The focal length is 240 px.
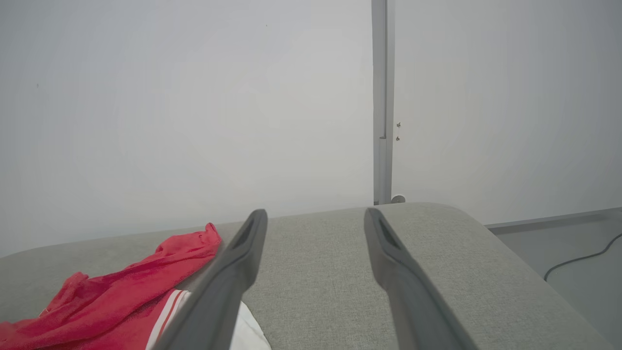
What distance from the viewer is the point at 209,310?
0.218ft

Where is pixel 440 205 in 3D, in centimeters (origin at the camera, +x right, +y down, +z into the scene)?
(27.3, 6.7, 50.3)

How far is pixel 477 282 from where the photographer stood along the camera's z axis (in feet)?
1.01

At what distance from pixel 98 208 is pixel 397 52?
899mm

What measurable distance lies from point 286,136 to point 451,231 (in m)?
0.41

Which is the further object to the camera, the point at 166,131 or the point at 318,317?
the point at 166,131

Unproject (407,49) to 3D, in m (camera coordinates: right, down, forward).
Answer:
(0.242, -0.309, 0.593)

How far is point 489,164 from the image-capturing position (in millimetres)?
739

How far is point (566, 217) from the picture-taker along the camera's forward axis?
0.84 meters

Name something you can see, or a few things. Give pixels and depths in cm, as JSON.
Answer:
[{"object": "garment", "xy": [126, 292], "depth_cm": 30.2}]

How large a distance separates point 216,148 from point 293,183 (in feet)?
0.72

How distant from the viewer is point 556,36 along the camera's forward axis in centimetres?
59.9

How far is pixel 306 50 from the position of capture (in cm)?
53.9

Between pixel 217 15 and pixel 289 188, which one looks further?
pixel 289 188

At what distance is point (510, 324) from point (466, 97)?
1.933 ft

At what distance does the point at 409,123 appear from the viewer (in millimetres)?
675

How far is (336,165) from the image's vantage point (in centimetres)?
65.7
